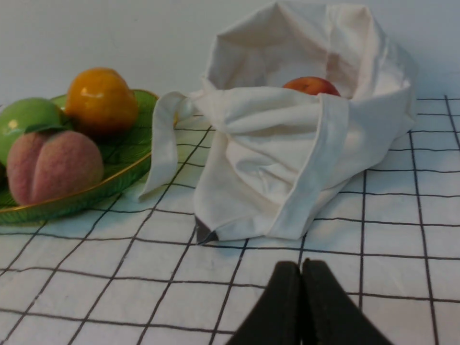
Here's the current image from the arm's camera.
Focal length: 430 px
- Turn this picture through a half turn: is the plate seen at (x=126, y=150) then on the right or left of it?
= right
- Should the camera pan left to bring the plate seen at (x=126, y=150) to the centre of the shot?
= yes
